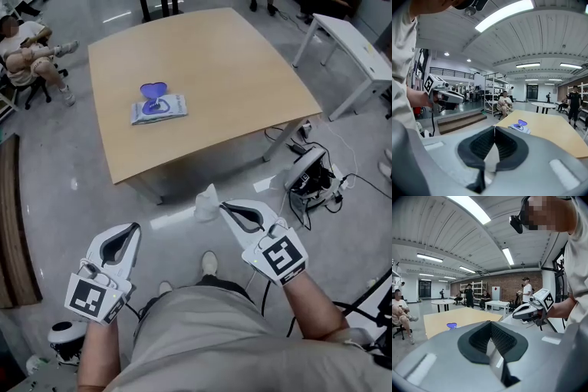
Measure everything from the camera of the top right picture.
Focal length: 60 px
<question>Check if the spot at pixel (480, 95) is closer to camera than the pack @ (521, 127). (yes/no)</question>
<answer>No</answer>
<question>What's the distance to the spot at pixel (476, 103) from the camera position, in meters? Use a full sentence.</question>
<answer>The z-distance from the camera to the spot at pixel (476, 103) is 4.291 meters.</answer>
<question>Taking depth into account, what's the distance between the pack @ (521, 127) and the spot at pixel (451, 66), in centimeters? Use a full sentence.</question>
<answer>The Euclidean distance from the pack @ (521, 127) to the spot at pixel (451, 66) measures 920.4 centimeters.</answer>
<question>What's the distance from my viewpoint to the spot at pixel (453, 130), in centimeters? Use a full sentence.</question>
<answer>From the lens, the spot at pixel (453, 130) is about 152.5 centimeters away.</answer>
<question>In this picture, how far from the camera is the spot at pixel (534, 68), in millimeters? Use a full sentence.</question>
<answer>From the lens, the spot at pixel (534, 68) is about 3166 millimeters away.</answer>
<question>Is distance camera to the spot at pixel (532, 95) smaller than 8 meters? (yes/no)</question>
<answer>Yes</answer>
